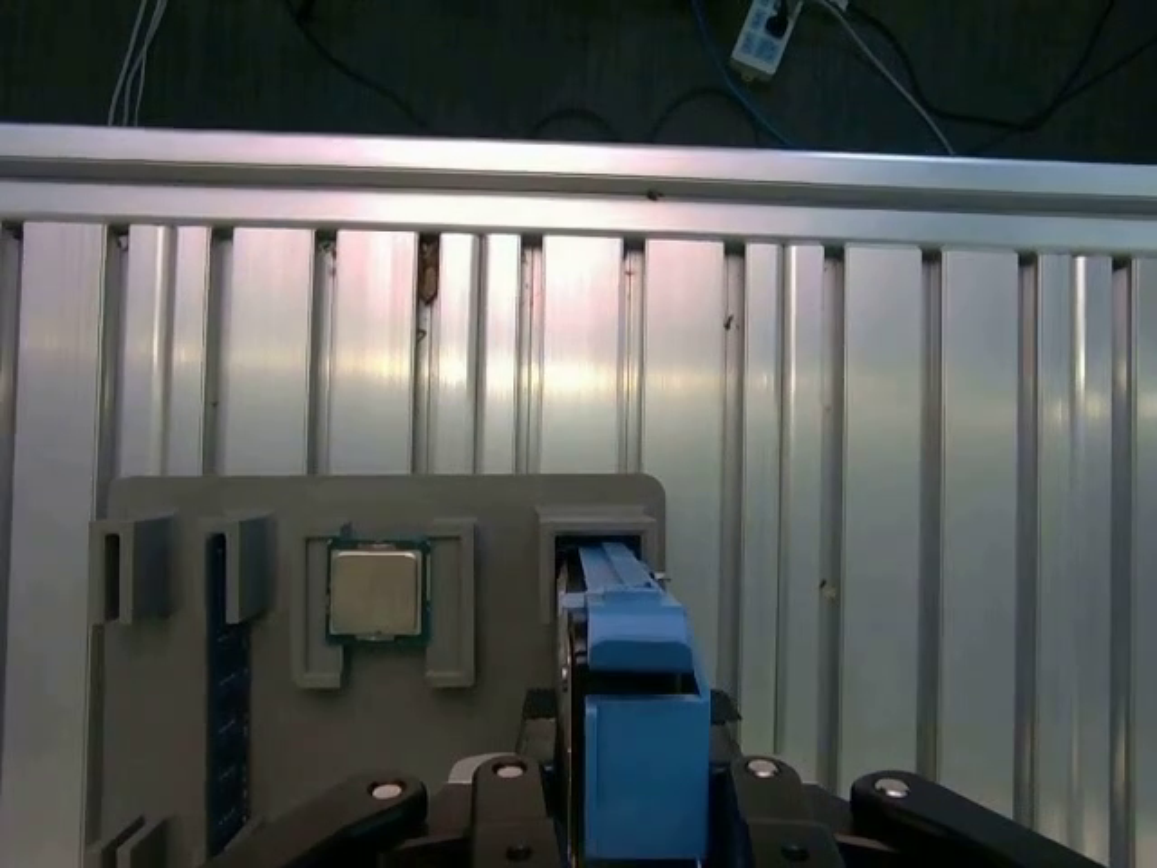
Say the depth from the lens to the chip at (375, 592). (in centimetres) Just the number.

25.3

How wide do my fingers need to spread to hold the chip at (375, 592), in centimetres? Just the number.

3.3

